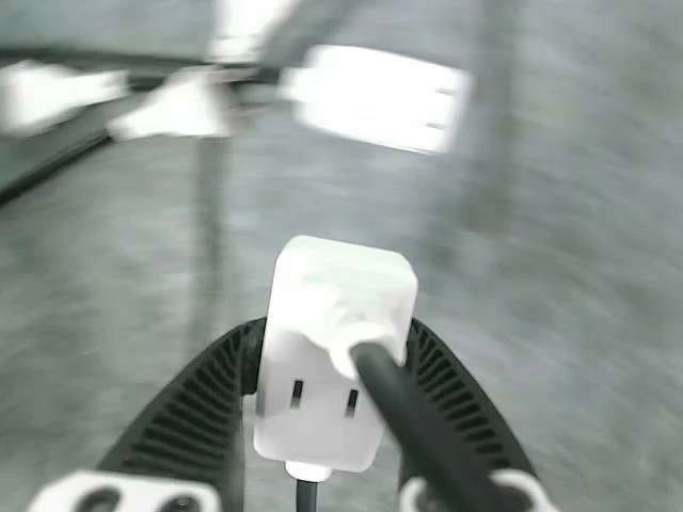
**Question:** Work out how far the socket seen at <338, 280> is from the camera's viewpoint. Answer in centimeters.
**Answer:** Approximately 10.3 cm

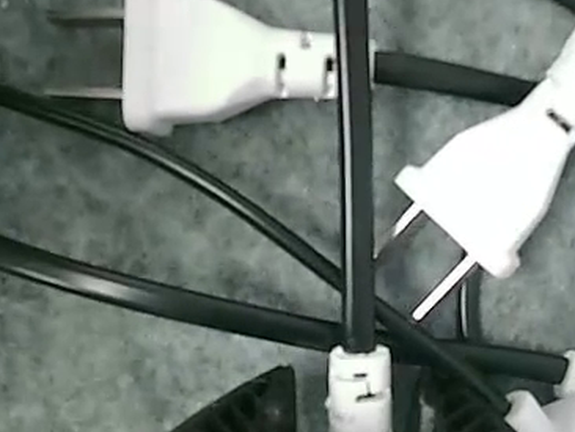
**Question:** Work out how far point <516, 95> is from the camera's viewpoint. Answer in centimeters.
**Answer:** Approximately 12.0 cm

